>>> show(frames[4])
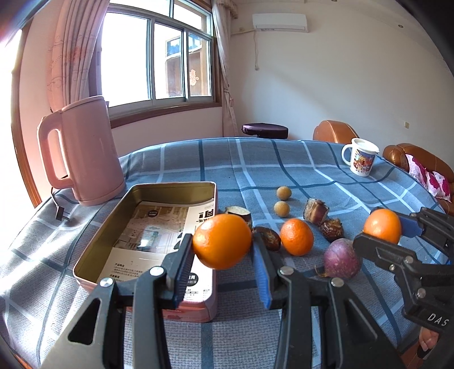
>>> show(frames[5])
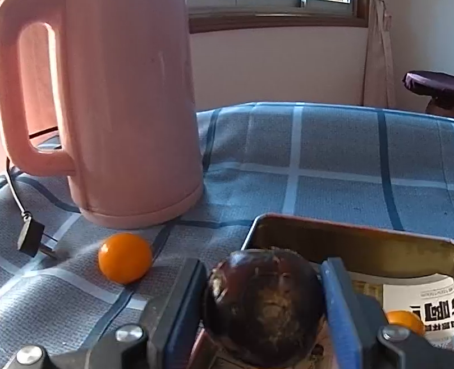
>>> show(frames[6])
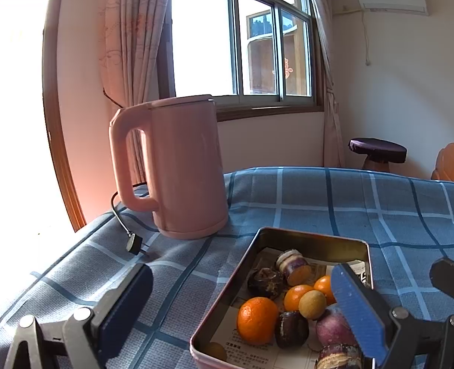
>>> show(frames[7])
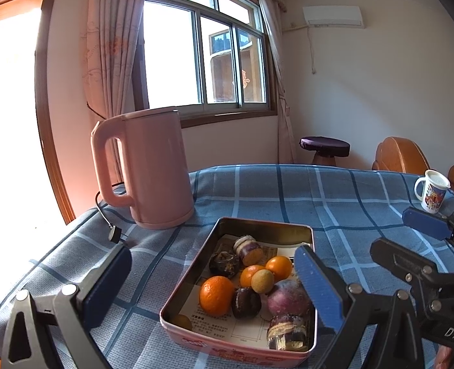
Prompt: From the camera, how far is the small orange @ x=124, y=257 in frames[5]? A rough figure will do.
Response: From where the picture was taken, the small orange @ x=124, y=257 in frames[5] is about 234 millimetres away.

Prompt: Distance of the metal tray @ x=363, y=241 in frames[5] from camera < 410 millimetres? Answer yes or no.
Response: Yes

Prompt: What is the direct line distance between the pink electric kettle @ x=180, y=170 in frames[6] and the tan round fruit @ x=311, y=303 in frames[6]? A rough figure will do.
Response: The pink electric kettle @ x=180, y=170 in frames[6] and the tan round fruit @ x=311, y=303 in frames[6] sit about 258 millimetres from each other.

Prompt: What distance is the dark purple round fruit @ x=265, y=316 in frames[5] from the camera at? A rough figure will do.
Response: The dark purple round fruit @ x=265, y=316 in frames[5] has a depth from the camera of 99 millimetres.

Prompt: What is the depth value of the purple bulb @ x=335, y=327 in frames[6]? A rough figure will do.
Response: In camera coordinates, the purple bulb @ x=335, y=327 in frames[6] has a depth of 150 millimetres.

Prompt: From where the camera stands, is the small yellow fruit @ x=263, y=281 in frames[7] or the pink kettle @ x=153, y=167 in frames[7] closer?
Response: Measured from the camera, the closer of the small yellow fruit @ x=263, y=281 in frames[7] and the pink kettle @ x=153, y=167 in frames[7] is the small yellow fruit.

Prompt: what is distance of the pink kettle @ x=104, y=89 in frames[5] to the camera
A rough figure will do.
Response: The estimated depth of the pink kettle @ x=104, y=89 in frames[5] from the camera is 255 millimetres.

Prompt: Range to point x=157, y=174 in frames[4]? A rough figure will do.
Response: Along the camera's viewing axis, point x=157, y=174 in frames[4] is 416 millimetres out.

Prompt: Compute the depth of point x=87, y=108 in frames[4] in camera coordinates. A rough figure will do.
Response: The z-distance from the camera to point x=87, y=108 in frames[4] is 233 millimetres.

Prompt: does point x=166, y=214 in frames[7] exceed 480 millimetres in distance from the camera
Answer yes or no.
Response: No

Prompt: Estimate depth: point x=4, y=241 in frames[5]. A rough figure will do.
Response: Point x=4, y=241 in frames[5] sits 262 millimetres from the camera.

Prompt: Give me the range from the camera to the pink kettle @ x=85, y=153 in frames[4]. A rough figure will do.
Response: Along the camera's viewing axis, the pink kettle @ x=85, y=153 in frames[4] is 266 millimetres out.

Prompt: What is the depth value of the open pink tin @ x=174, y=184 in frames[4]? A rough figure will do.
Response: Along the camera's viewing axis, the open pink tin @ x=174, y=184 in frames[4] is 281 millimetres out.

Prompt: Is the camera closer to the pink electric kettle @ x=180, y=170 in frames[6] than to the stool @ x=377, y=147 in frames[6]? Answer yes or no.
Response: Yes

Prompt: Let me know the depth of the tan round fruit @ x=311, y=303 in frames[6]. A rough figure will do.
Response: The distance from the camera to the tan round fruit @ x=311, y=303 in frames[6] is 170 millimetres.

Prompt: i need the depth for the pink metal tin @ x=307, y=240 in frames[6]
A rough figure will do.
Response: Seen from the camera, the pink metal tin @ x=307, y=240 in frames[6] lies at a depth of 286 millimetres.

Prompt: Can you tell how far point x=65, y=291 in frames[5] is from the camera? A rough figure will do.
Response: Point x=65, y=291 in frames[5] lies at roughly 220 millimetres from the camera.

